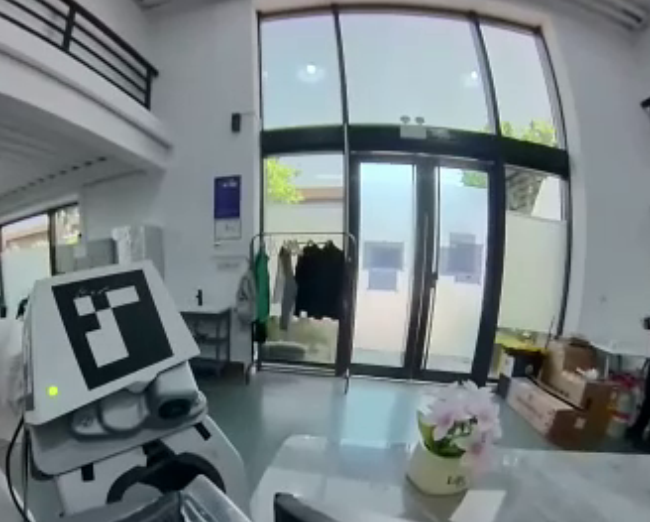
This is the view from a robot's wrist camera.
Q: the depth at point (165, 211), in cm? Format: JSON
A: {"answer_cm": 314.6}
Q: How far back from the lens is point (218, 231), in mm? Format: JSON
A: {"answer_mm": 3126}
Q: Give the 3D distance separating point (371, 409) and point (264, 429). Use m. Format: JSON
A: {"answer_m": 0.992}
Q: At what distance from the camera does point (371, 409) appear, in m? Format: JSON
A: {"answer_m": 2.410}
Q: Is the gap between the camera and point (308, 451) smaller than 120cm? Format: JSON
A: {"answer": true}
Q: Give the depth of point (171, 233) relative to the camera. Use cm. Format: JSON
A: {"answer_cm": 312.2}
